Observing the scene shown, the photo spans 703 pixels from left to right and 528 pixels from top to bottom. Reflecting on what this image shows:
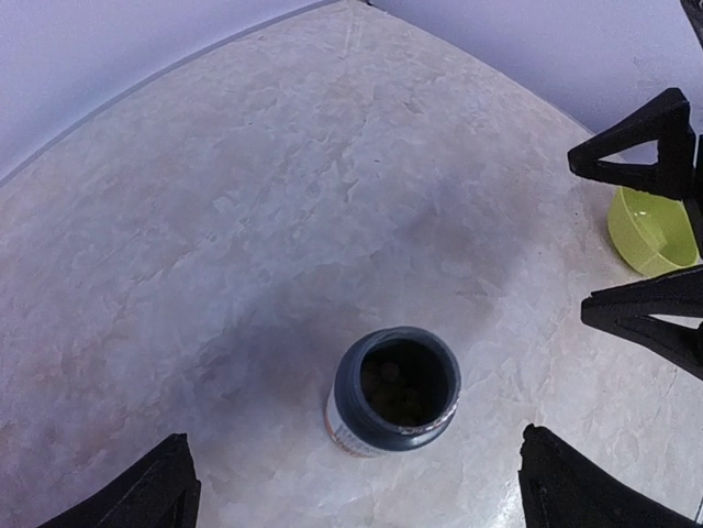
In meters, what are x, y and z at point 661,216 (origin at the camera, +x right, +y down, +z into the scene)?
(0.330, -0.052, 0.322)

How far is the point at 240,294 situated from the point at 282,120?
0.587 feet

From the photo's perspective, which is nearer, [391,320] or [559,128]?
[391,320]

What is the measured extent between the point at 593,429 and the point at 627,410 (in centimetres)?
4.3

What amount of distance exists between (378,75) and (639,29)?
356mm

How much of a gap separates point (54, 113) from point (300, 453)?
0.412m

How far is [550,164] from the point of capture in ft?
1.208

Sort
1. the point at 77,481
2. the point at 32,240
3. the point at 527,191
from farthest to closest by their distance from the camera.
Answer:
the point at 527,191
the point at 32,240
the point at 77,481

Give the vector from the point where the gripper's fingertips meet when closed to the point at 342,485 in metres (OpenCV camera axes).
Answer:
(-0.008, 0.079, 0.110)

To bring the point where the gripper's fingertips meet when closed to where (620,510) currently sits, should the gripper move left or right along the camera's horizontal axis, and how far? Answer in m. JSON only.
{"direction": "right", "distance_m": 0.049}

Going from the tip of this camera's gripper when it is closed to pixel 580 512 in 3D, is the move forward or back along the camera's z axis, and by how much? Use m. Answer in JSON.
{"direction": "back", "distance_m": 0.033}

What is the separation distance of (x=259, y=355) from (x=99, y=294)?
12.9cm

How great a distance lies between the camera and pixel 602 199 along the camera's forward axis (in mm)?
357

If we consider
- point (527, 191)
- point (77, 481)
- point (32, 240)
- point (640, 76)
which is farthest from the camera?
point (640, 76)

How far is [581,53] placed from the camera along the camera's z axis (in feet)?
1.369

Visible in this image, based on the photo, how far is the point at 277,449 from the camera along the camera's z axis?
0.210 meters

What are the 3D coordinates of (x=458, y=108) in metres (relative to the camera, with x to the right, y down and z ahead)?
(0.115, -0.170, 0.390)

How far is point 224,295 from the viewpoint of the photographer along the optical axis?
9.97 inches

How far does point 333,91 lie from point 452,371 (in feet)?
1.059

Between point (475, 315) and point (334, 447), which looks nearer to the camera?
point (334, 447)

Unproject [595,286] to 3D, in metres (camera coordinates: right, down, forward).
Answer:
(0.216, 0.019, 0.298)

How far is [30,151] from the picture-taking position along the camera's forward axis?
0.304m

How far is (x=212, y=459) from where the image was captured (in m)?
0.201

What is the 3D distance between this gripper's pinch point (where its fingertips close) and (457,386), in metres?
0.059

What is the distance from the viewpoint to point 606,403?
246 mm

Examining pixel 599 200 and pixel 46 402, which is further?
pixel 599 200

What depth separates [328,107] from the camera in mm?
361
